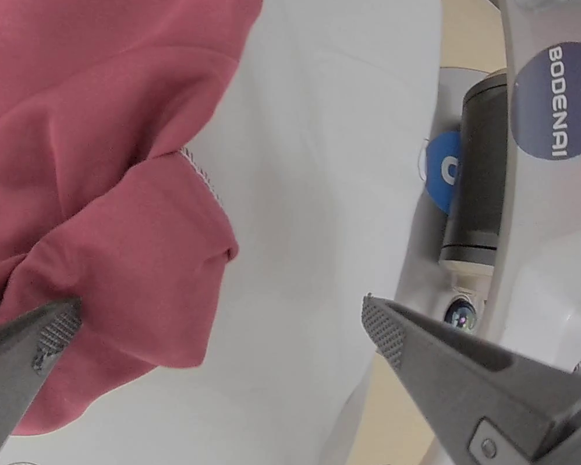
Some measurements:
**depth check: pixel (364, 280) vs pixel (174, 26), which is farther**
Pixel (364, 280)

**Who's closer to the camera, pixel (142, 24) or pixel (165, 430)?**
Pixel (142, 24)

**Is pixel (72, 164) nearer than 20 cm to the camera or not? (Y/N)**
Y

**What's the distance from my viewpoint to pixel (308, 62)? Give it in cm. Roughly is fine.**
13 cm

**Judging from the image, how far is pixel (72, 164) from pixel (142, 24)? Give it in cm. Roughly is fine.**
6 cm

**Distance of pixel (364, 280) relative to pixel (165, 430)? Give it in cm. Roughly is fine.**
11 cm

